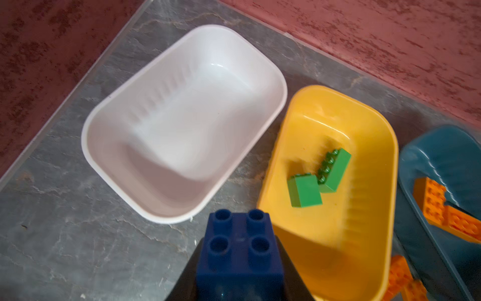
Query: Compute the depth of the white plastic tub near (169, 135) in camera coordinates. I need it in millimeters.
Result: Looks like 260 mm.
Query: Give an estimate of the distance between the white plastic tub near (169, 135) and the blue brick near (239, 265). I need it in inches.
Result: My estimate is 9.2 in.
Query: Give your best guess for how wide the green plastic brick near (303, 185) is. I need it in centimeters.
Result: Maybe 4.1 cm.
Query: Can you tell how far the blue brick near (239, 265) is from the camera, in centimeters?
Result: Estimated at 6.2 cm.
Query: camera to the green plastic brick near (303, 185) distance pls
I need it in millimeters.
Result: 235 mm.
